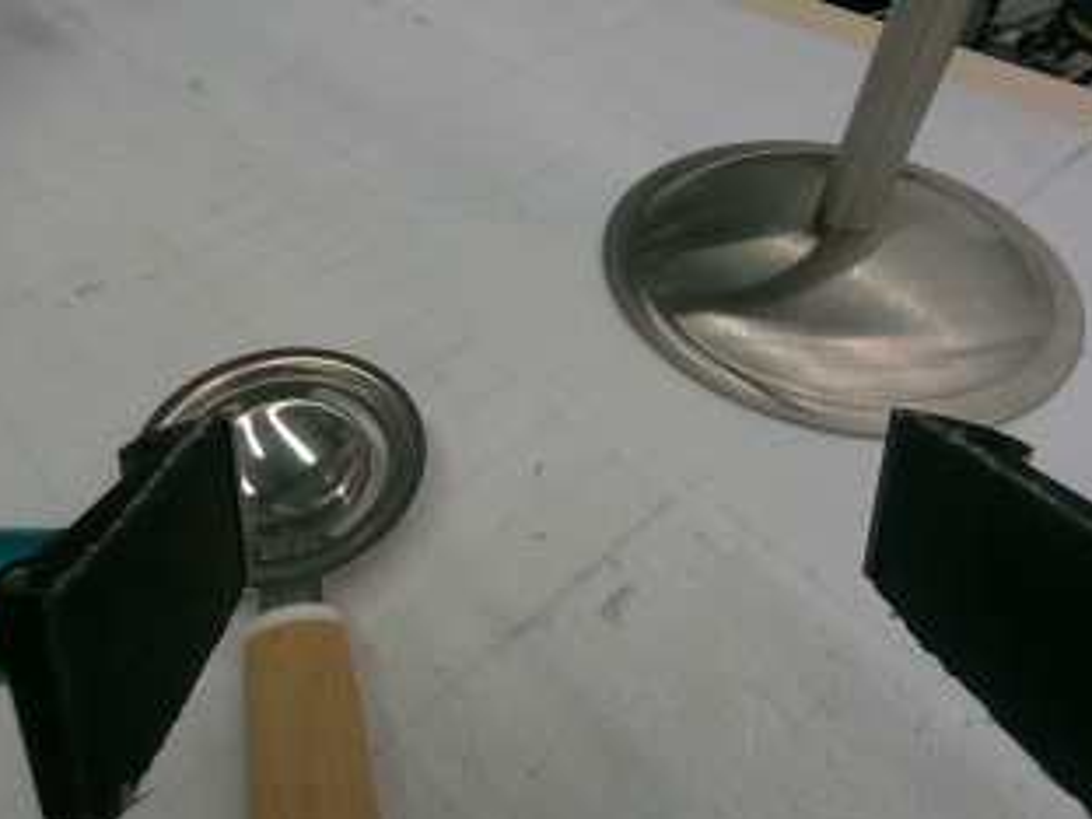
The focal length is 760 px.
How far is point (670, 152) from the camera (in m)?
0.30
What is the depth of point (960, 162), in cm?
28.8
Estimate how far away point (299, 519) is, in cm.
18.2
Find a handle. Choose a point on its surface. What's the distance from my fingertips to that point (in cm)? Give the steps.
Where the fingertips would meet: pixel (535, 463), depth ≈ 11.2 cm
Handle: pixel (313, 796), depth ≈ 13.1 cm
Ahead = object depth - fingertip depth = 13.1 - 11.2 = 1.9 cm
Right of the fingertips ≈ -3.7 cm
Down from the fingertips ≈ 5.9 cm
Straight-line distance = √(ahead² + right² + down²) = √(1.9² + (-3.7)² + 5.9²) = 7.2 cm
